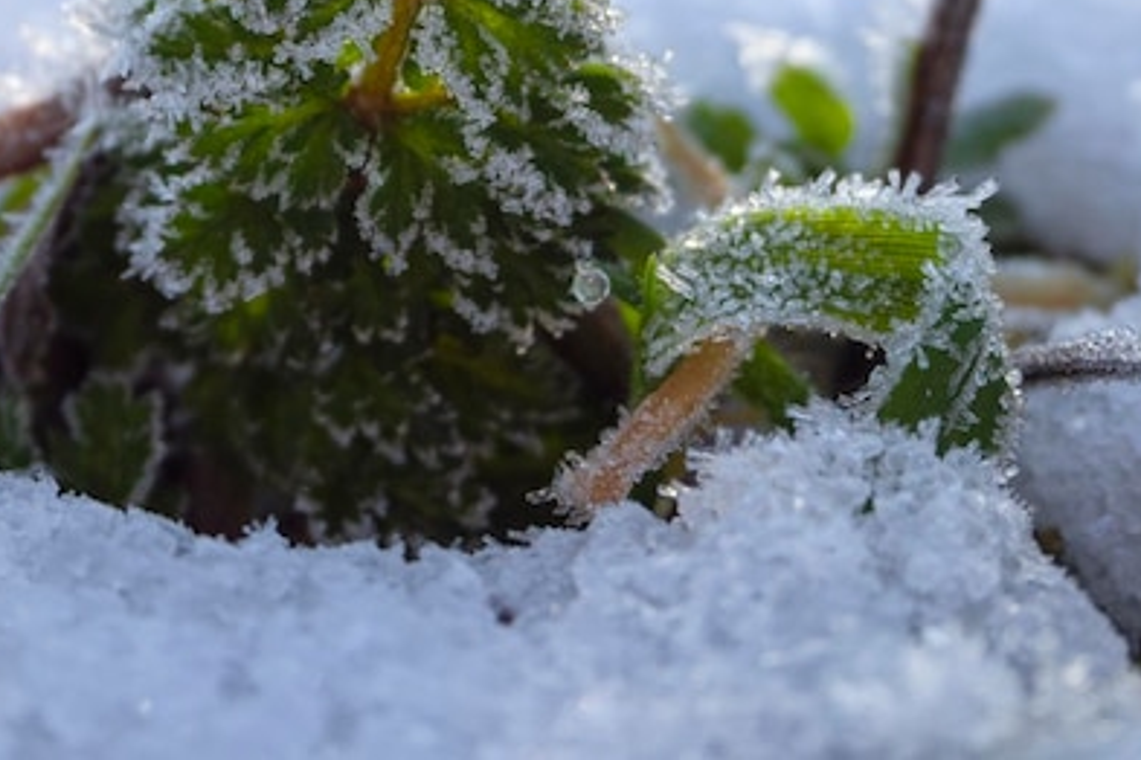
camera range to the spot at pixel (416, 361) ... 182 mm
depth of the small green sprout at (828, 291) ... 169 mm
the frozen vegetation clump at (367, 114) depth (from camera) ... 176 mm
